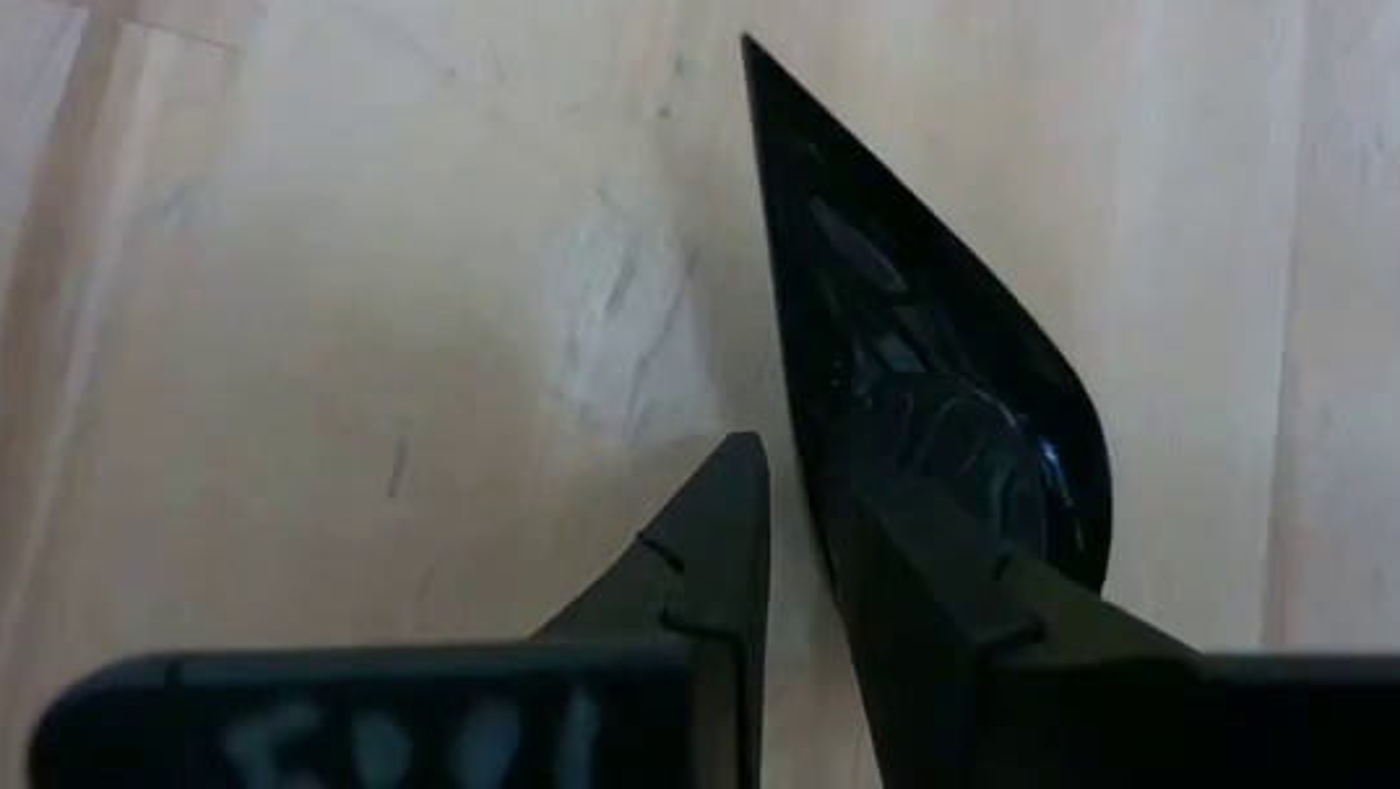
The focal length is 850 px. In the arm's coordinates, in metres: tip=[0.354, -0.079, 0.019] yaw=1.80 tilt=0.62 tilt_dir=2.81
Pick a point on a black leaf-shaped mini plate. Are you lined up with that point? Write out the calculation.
Black leaf-shaped mini plate: pixel (938, 373)
Spot straight below the gripper: (776, 474)
Offset right in the picture ≈ 0.020 m
Offset up in the picture ≈ 0.014 m
Picture right, in the arm's axes = (cos(yaw), sin(yaw)) = (cos(1.80), sin(1.80)) = (-0.227, 0.974)
Picture up, in the arm's axes = (-sin(yaw), cos(yaw)) = (-0.974, -0.227)
Move = offset right × picture right + offset up × picture up = 0.020 × (-0.227, 0.974) + 0.014 × (-0.974, -0.227) = (-0.018, 0.016) m
New position = tip + move = (0.354, -0.079) + (-0.018, 0.016) = (0.336, -0.063) m
Distance to move = √((-0.018)² + 0.016²) = 0.024 m
Lined up (within 0.02 m)? 0.024 ≥ 0.02, so no
